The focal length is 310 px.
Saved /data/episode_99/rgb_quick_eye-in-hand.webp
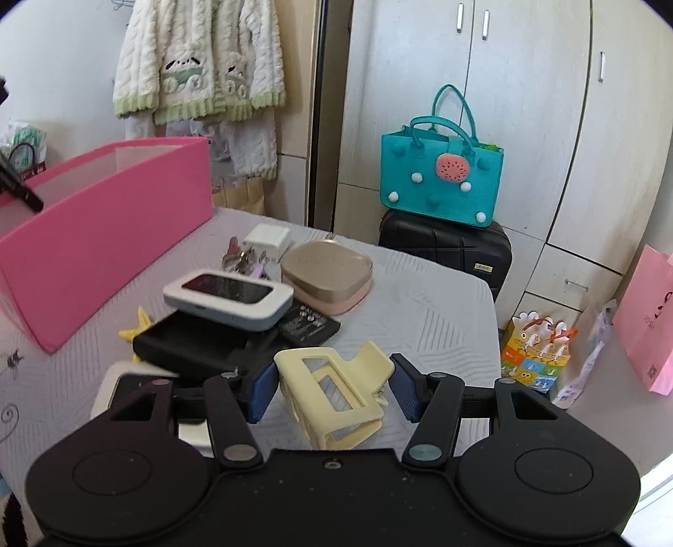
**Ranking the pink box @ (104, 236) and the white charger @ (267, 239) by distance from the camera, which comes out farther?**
The white charger is deeper.

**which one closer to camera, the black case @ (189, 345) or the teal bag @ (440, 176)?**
The nearer one is the black case.

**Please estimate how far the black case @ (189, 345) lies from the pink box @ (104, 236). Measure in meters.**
Straight line: 0.14 m.

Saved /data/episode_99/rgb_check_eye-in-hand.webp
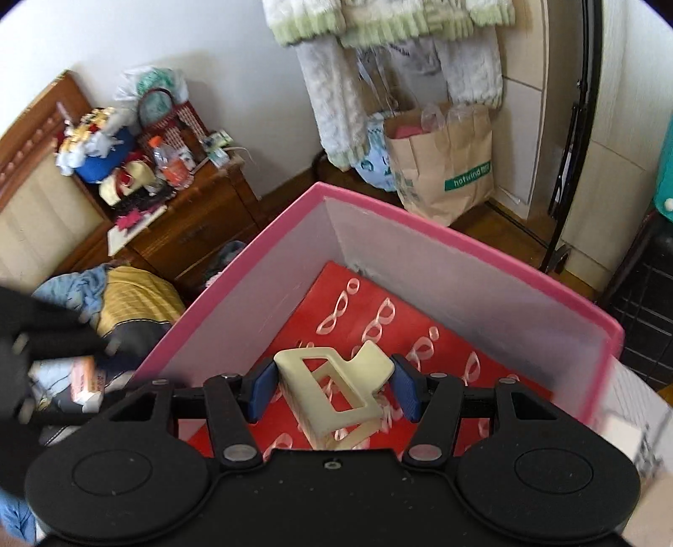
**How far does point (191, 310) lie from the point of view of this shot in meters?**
It's roughly 0.17 m from the lens.

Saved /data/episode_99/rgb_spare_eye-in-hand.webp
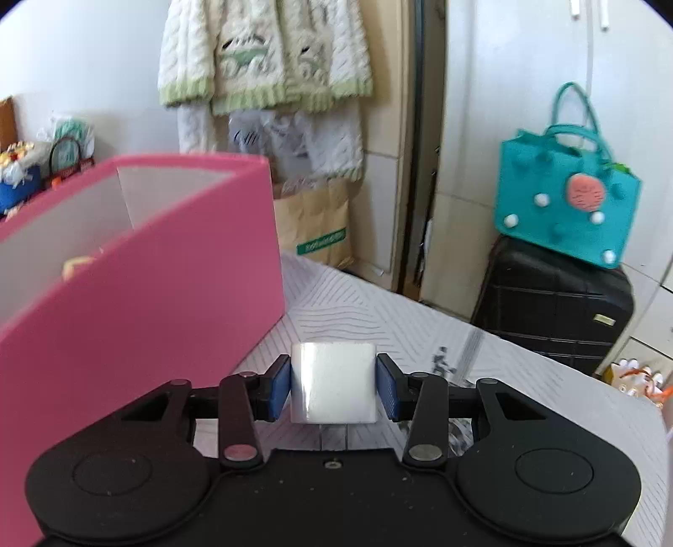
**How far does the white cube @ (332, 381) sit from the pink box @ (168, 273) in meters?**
Somewhere around 0.08 m.

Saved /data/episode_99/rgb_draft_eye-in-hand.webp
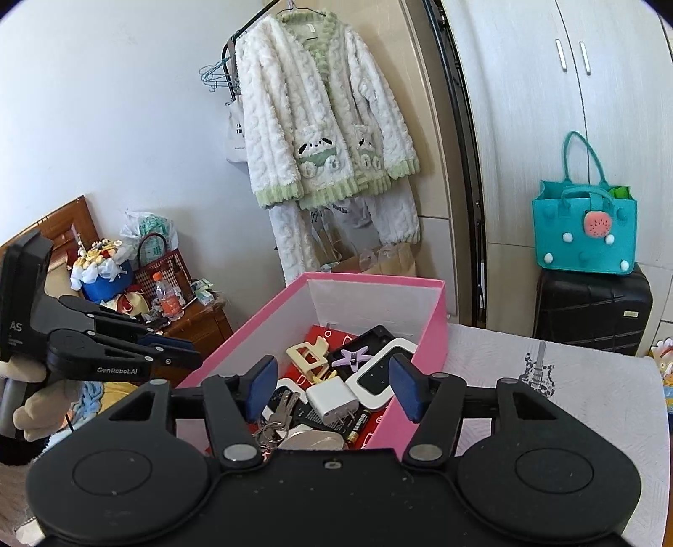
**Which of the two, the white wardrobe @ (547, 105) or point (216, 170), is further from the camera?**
It's point (216, 170).

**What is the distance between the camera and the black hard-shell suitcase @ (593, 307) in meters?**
Approximately 0.59 m.

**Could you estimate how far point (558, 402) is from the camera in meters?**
Roughly 0.27 m from the viewpoint.

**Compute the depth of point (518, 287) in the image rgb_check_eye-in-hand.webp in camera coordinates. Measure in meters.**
0.14 m or so.

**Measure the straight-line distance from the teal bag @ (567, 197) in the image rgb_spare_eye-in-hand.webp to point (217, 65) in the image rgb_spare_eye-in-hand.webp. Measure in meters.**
Roughly 0.79 m.

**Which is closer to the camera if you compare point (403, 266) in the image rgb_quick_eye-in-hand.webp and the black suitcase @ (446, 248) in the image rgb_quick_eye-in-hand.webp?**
Point (403, 266) in the image rgb_quick_eye-in-hand.webp, it seems.

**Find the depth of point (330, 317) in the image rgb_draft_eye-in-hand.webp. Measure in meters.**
Approximately 0.47 m.

